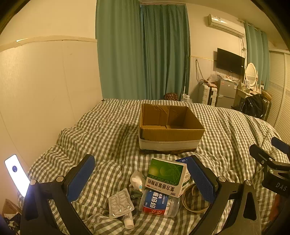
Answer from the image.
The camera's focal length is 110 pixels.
The green-and-white medicine box @ (167,176) lies at roughly 22.1 cm from the camera.
The z-distance from the camera to the blister pack @ (120,203) is 22.5 cm.
The range from the camera to the surface at (129,207) is 20.6 cm.
Between the surface at (47,98) and the surface at (219,116), the one lying at greater depth is the surface at (219,116).
